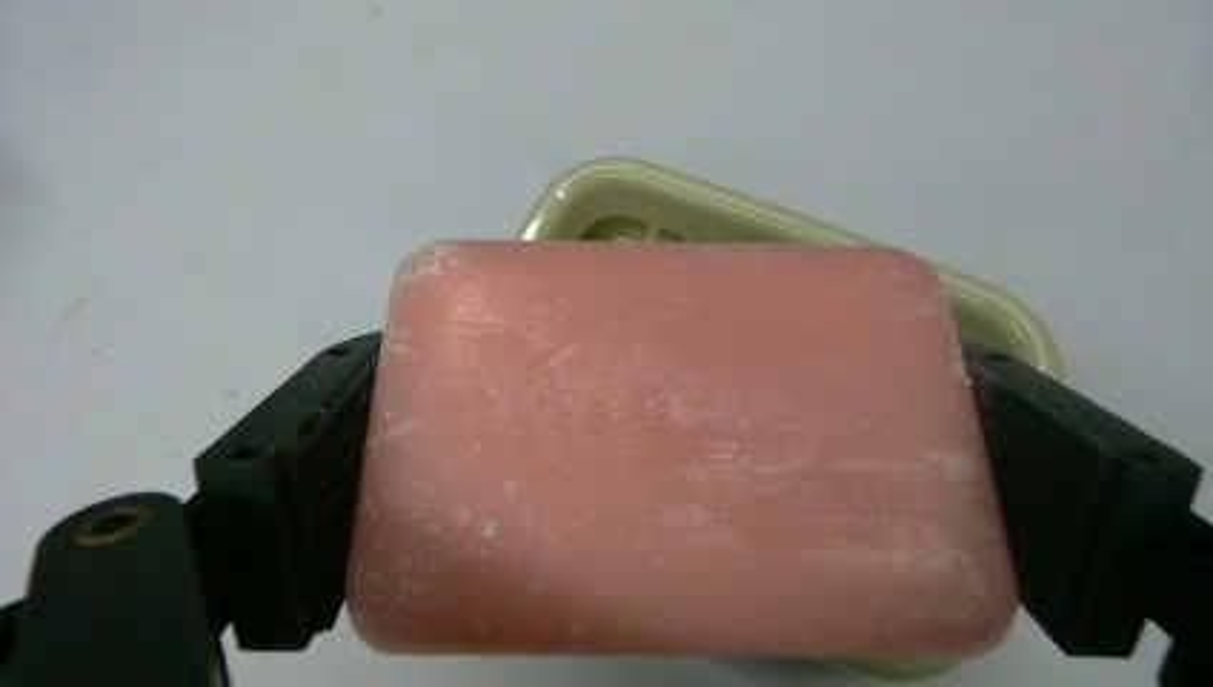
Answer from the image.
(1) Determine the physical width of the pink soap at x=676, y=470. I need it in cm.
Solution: 4.7 centimeters.
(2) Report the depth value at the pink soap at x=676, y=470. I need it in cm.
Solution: 6.8 centimeters.
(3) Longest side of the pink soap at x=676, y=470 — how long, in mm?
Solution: 71 millimeters.
